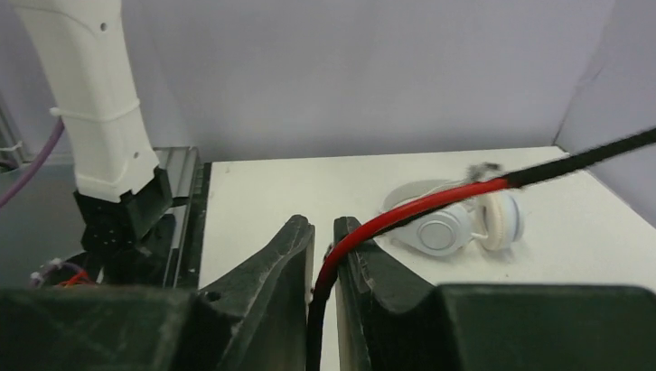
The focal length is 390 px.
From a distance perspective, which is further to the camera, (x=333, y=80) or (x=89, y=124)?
(x=333, y=80)

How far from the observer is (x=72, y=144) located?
355 millimetres

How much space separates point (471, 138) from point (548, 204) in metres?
0.215

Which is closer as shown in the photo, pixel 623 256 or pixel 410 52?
pixel 623 256

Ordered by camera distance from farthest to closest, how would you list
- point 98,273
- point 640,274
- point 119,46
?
point 640,274
point 98,273
point 119,46

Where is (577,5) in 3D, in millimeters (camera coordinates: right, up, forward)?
(442, 318, 674)

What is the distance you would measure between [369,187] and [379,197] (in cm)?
3.0

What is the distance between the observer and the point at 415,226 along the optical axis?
52.2cm

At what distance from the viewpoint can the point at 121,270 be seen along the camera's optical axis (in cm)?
44.6

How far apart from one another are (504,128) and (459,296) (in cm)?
86.4

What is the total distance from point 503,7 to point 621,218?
403mm

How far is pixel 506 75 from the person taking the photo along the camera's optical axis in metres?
0.735

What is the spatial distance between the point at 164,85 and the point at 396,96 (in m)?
0.407

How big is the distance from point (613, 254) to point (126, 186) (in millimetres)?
650

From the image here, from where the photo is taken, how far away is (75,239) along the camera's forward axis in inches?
20.76

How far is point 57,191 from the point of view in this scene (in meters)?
0.605

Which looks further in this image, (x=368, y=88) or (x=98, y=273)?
(x=368, y=88)

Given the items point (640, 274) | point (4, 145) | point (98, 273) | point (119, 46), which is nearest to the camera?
point (119, 46)

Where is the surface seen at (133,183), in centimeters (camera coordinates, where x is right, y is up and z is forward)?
(-19.1, 0.2, 38.5)

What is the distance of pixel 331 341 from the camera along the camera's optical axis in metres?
0.434

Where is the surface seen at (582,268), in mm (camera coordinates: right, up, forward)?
(355, -116, 543)

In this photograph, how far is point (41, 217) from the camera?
55.6cm

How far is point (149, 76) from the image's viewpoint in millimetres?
634
